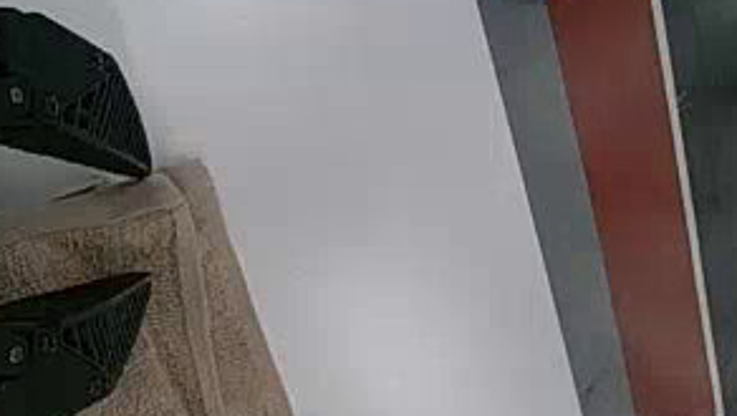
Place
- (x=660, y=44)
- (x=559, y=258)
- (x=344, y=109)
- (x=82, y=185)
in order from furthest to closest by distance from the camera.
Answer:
(x=660, y=44)
(x=559, y=258)
(x=344, y=109)
(x=82, y=185)

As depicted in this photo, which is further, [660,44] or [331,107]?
[660,44]

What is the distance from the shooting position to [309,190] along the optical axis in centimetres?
26.3

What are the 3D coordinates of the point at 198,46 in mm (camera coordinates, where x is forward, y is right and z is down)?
(225, -71, -67)

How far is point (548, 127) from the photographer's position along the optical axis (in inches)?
75.98

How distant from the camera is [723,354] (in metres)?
3.17

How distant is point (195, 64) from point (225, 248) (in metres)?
0.08

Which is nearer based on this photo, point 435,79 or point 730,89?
point 435,79

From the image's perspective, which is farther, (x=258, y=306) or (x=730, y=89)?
(x=730, y=89)

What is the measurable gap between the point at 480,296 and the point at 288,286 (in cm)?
14.4

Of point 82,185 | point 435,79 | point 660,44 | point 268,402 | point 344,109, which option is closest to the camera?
point 82,185

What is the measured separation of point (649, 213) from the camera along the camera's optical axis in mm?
2495

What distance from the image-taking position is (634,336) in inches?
94.37

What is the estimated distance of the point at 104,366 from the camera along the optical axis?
14.5 cm

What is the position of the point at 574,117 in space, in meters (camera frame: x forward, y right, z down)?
(2.045, 0.747, -0.330)

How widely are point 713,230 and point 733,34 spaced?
1153 millimetres

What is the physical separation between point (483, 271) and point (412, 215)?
2.89 inches

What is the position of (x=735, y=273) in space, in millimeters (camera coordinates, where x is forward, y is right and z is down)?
(3306, 2157, 390)

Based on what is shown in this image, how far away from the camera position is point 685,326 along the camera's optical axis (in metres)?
2.79

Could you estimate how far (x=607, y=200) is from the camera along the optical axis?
2.23 meters

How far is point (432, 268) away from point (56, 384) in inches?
8.80

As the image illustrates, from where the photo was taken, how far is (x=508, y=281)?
1.209 feet

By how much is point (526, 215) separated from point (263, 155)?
20.7 cm
